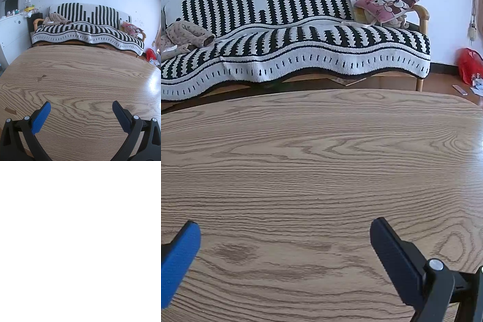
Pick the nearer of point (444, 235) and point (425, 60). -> Point (444, 235)
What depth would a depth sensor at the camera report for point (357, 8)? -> 1086 millimetres
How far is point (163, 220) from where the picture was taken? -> 230 millimetres
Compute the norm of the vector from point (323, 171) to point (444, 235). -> 188 millimetres
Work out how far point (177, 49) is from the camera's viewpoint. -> 877 millimetres
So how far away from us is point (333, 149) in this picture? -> 328 millimetres
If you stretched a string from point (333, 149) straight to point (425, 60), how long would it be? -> 925 millimetres
